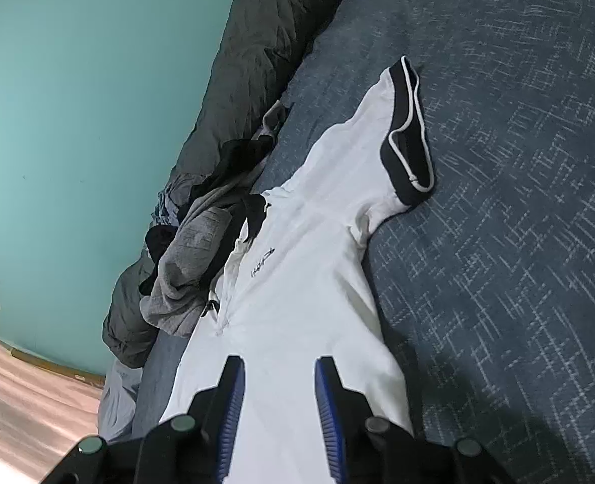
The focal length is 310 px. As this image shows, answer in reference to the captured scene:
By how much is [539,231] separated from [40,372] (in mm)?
2843

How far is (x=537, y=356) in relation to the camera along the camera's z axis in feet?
0.303

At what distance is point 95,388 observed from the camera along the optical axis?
1882 millimetres

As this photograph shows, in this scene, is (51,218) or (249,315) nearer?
(249,315)

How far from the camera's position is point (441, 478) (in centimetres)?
6.4

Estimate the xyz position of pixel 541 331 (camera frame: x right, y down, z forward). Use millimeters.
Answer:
(103, 32, 96)

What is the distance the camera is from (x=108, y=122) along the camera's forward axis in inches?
42.07

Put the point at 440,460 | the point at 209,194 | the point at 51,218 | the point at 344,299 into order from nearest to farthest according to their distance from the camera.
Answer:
the point at 440,460, the point at 344,299, the point at 209,194, the point at 51,218

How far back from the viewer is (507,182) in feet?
0.471

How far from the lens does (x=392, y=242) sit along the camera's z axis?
218mm

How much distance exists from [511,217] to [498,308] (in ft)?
0.160

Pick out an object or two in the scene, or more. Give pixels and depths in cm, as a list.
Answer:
- teal wall [53, 92]: 92.0 cm
- dark gray duvet [269, 42]: 77.1 cm

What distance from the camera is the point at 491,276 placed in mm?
134

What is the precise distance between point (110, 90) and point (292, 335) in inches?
50.13

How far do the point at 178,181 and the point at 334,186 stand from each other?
0.835m

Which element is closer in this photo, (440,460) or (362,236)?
(440,460)

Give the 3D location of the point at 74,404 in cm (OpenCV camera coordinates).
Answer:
(-172.8, 119.7, 169.1)

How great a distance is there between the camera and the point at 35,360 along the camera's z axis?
1.708m
